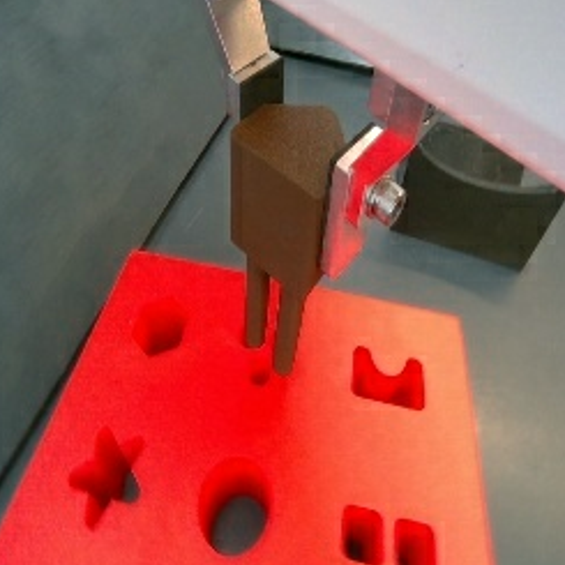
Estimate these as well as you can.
Query: How much distance separates the camera from point x=139, y=125? Use cm. Just the number.
Result: 33.7
Query: How far does the camera sit from point x=31, y=95? Use cm. Just the number.
Result: 27.0
Query: Distance from point x=227, y=420 to point x=358, y=466? Use cm. Just the number.
Result: 7.3
